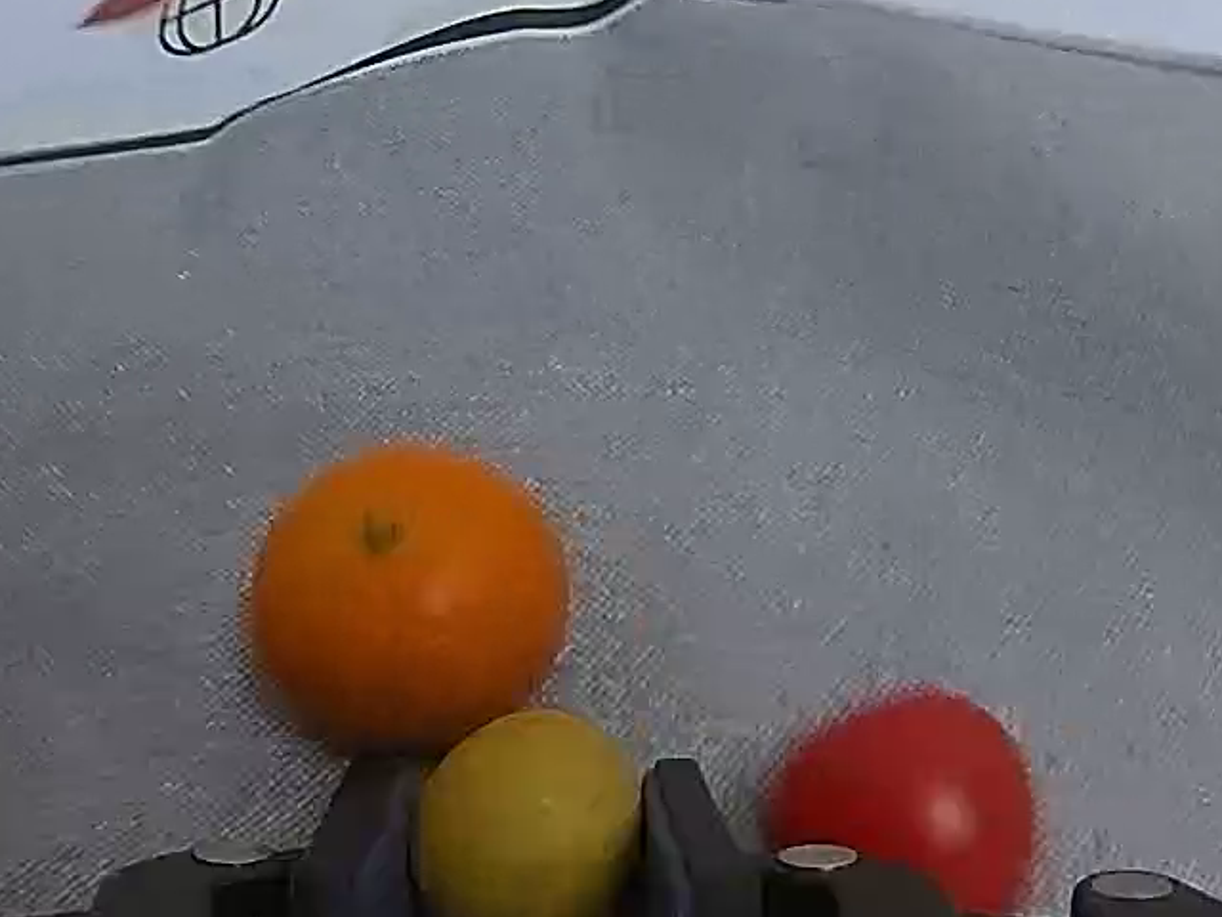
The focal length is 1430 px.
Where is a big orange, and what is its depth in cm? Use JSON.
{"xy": [409, 579], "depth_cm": 15.5}
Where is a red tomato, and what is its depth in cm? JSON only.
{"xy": [919, 778], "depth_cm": 12.3}
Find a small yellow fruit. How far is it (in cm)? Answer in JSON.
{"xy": [526, 820], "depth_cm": 12.6}
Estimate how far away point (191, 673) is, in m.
0.173
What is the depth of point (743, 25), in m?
0.253
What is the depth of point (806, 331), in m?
0.205
